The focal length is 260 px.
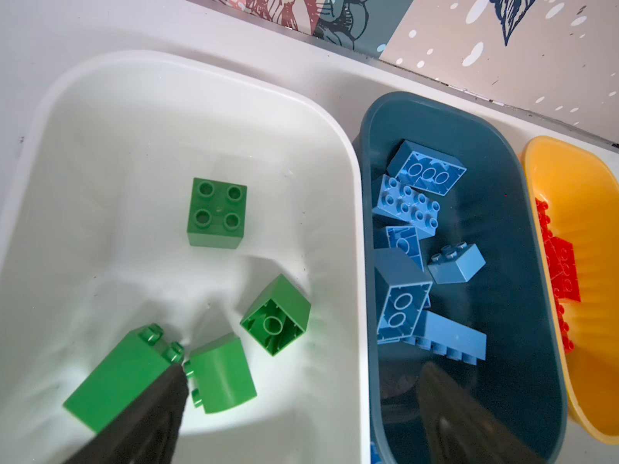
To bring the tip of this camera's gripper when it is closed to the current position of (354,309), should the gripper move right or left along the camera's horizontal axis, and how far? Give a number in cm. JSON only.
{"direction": "right", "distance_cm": 2.9}

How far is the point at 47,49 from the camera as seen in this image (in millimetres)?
172

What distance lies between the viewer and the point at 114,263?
16.0cm

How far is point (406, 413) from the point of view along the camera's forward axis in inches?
8.41

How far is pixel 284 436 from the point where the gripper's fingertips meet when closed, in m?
0.115

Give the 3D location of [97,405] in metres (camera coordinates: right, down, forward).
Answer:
(-0.101, 0.077, 0.122)

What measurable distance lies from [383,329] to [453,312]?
10.5 centimetres

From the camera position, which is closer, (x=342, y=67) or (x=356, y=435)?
(x=356, y=435)

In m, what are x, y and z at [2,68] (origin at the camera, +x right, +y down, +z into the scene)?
(-0.199, -0.099, 0.160)

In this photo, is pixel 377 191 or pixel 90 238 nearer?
pixel 90 238

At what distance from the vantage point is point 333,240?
172 millimetres

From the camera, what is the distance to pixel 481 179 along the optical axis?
249 mm

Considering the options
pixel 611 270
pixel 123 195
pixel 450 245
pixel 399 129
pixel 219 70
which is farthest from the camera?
pixel 611 270

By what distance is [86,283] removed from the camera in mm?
152

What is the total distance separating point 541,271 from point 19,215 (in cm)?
32.4

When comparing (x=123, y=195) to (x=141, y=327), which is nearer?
(x=141, y=327)

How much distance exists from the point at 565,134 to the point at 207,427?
0.594 metres

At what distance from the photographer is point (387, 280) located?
166 millimetres

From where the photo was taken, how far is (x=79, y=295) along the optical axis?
14.9 centimetres

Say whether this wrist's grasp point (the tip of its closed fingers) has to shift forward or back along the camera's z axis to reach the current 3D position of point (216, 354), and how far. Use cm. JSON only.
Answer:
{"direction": "forward", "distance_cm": 5.4}

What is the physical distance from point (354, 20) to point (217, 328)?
1.036 feet

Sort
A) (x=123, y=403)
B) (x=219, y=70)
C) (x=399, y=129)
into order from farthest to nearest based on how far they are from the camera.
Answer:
1. (x=399, y=129)
2. (x=219, y=70)
3. (x=123, y=403)

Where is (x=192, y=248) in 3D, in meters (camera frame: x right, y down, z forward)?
(-0.081, 0.010, 0.179)

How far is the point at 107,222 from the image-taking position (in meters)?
0.162

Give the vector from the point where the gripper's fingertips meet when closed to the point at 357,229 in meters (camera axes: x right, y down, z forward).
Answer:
(0.032, -0.051, 0.060)

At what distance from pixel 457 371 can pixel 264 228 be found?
0.683 ft

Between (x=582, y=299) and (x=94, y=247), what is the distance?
475 millimetres
